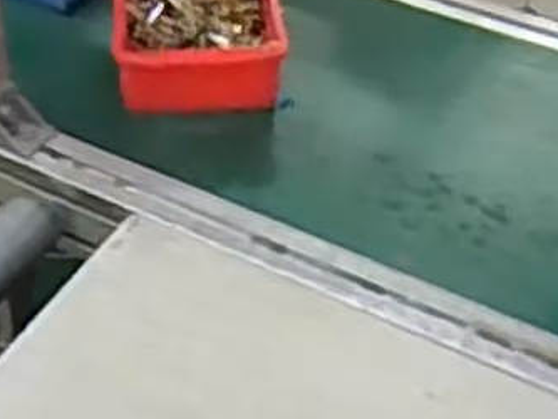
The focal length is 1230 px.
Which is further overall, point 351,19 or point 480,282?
point 351,19

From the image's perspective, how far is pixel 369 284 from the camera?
33.14 inches

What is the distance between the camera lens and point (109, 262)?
0.840m

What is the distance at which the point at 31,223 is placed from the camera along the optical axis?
35.45 inches

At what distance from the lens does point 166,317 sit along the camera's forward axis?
2.632ft

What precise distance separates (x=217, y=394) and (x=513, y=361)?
0.188 metres

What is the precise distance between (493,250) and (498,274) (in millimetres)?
19

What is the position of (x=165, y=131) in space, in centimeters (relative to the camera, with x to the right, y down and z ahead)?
(-8.9, -6.1, 96.0)

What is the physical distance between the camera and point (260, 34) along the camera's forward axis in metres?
1.021

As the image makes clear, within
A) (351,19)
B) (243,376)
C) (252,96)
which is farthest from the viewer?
(351,19)

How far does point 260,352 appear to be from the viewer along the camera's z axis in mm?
792

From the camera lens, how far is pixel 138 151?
94.2cm

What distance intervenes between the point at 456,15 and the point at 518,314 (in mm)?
339

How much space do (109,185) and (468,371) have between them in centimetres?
29.8

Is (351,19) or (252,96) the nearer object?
(252,96)

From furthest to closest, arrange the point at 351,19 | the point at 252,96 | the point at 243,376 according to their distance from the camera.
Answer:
the point at 351,19
the point at 252,96
the point at 243,376

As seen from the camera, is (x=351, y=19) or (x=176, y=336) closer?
(x=176, y=336)

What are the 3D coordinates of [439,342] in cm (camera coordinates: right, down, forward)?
(10.2, 8.4, 79.9)

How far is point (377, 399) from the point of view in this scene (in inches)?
30.44

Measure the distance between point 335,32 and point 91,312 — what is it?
16.05 inches

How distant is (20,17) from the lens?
1.031 meters

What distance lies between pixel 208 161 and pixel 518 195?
23.0cm

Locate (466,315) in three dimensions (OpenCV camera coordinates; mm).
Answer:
(123, 69, 823)
